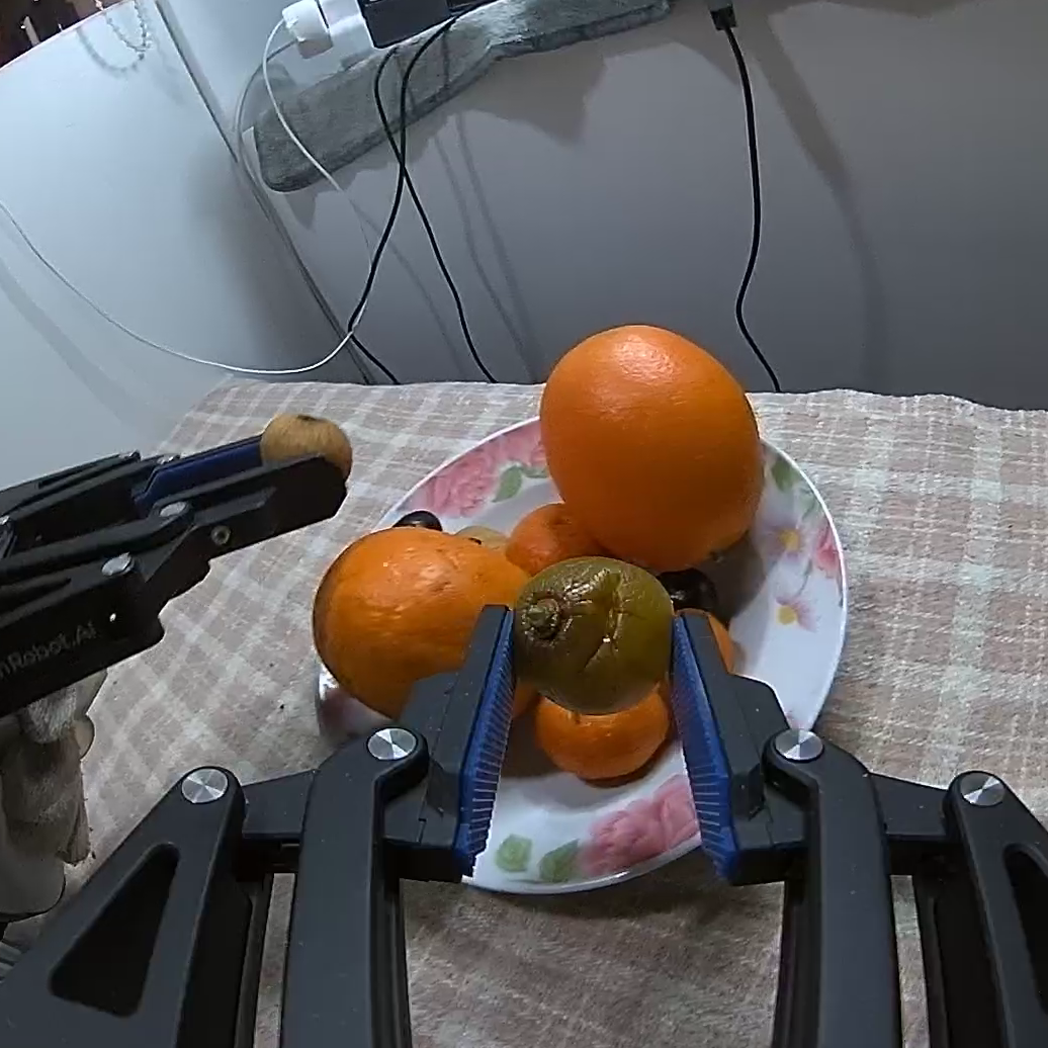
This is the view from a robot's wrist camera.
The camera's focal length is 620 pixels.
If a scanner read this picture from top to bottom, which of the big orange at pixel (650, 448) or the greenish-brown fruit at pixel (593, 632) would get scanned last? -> The greenish-brown fruit.
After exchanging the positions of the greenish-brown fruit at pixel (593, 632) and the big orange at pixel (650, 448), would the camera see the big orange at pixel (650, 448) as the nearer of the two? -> Yes.
